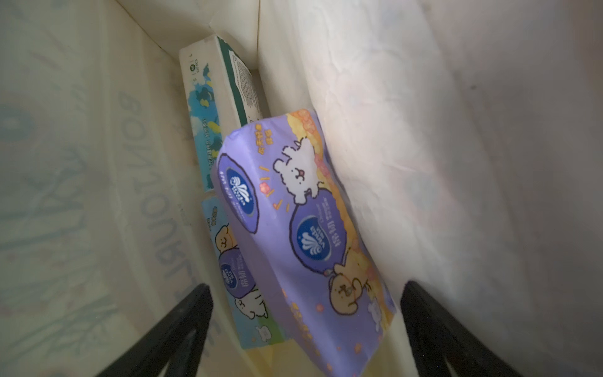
In a camera coordinate system whose z axis points into the scene, would the purple pack at 303,228 sit at a higher z than the white pack at 219,107?
no

For an observer way out past the purple pack at 303,228 and the white pack at 219,107, facing the camera, which would be the background object, the white pack at 219,107 or the purple pack at 303,228?
the purple pack

